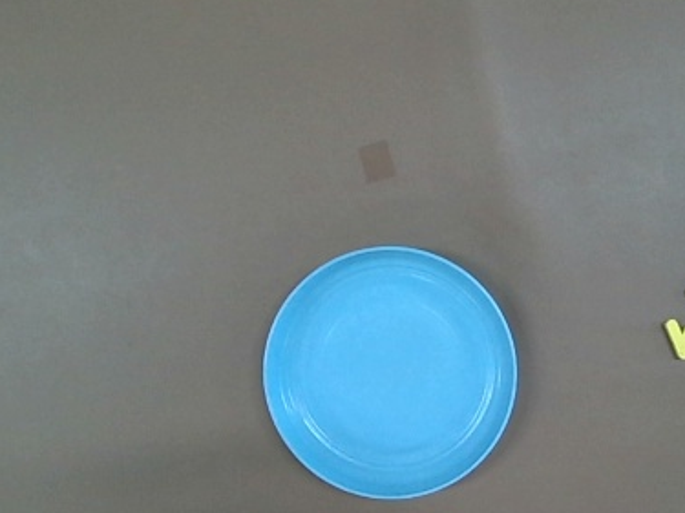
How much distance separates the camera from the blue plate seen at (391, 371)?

Around 56.8 cm.

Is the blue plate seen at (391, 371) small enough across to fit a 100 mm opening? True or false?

False.

